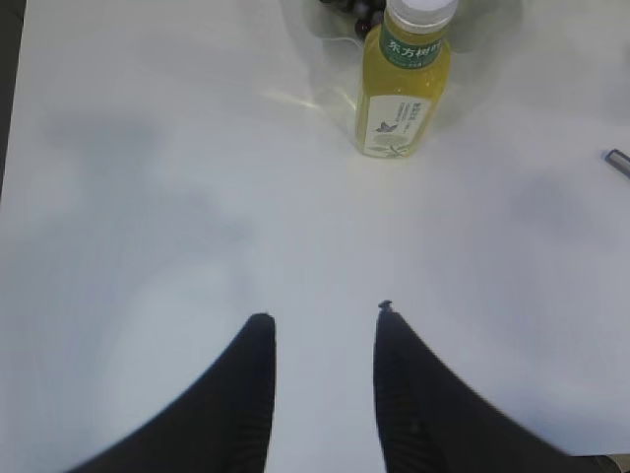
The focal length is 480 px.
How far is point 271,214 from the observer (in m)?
0.455

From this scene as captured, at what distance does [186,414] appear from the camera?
2.98 inches

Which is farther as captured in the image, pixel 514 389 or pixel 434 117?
pixel 434 117

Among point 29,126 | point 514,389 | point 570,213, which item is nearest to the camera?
point 514,389

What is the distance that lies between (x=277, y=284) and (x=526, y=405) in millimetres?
235

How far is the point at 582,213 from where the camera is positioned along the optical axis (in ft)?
1.464

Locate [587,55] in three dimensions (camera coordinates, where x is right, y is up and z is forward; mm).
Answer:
(268, 163, 482)

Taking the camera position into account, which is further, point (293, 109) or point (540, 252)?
point (293, 109)

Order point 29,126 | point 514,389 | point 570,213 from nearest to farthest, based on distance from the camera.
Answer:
point 514,389
point 570,213
point 29,126

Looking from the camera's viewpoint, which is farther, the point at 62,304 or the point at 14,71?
the point at 14,71

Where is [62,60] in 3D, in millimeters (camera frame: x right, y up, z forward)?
(-258, 163, 498)

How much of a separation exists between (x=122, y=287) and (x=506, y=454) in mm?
429

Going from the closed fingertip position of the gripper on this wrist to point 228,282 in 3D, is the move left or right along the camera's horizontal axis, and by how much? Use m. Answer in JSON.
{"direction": "left", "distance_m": 0.081}

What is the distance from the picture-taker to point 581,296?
429 mm

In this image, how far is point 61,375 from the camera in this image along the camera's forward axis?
1.395 feet

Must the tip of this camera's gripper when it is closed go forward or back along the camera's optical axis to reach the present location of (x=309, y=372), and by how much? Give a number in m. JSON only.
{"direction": "forward", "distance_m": 0.300}

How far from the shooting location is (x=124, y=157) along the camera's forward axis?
472 mm

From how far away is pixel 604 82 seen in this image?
1.559ft

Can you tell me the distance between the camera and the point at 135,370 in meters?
0.425

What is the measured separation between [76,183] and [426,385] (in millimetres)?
460

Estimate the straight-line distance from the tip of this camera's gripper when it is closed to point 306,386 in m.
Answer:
0.318

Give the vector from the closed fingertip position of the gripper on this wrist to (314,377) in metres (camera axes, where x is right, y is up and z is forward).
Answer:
(-0.003, -0.104, 0.299)

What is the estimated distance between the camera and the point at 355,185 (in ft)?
1.505

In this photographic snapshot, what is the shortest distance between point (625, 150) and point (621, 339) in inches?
6.88

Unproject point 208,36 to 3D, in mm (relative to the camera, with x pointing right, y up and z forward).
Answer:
(-110, 188, 500)

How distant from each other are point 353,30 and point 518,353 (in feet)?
1.103

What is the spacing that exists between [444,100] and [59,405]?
0.447m
